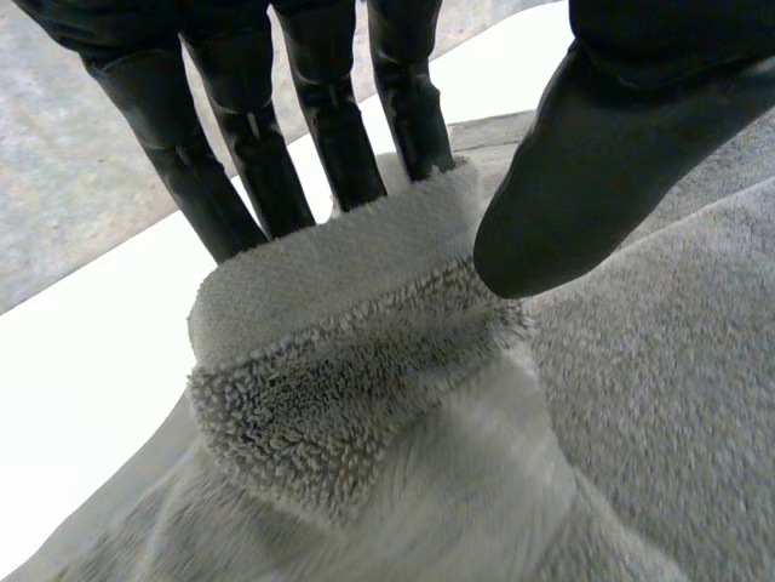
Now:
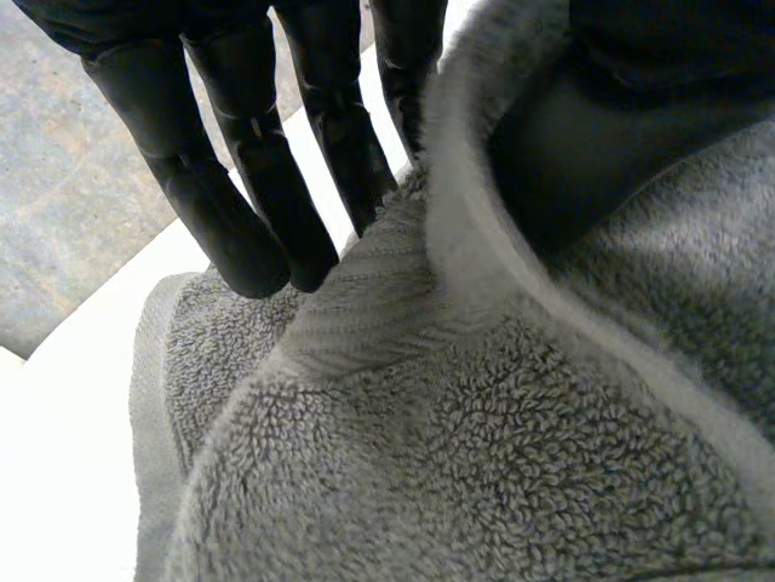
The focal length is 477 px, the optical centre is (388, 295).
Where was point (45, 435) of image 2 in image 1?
out of view
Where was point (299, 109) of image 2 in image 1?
[153, 226]
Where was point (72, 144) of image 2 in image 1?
out of view
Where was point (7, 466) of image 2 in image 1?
out of view
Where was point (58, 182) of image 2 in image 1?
out of view
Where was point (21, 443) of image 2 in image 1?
out of view
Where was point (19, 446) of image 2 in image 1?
out of view
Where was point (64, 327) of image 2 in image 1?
out of view
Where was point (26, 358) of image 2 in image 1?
out of view
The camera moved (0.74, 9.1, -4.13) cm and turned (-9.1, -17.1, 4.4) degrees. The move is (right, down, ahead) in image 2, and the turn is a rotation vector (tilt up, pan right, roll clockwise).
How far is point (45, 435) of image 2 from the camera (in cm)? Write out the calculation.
In image 1: out of view, so can't triangulate
Depth by eye ≈ 38.4 cm
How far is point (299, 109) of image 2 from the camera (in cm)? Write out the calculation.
In image 1: (153, 226)
Lens distortion: small
Corrected for the turn = (153, 226) rotated by (9.1, 17.1, -4.4) degrees = (300, 168)
Disparity in y = 168 - 109 = 59 px
Pixels from centre = 168 - 295 = -127 px
Depth = (focal length × move down - pixels from centre × move ahead) / disparity = (477 × 9.1 - (-127) × (-4.13)) / 59 = (4340.7 - 524.51) / 59 = 3816.19 / 59 = 64.7 cm
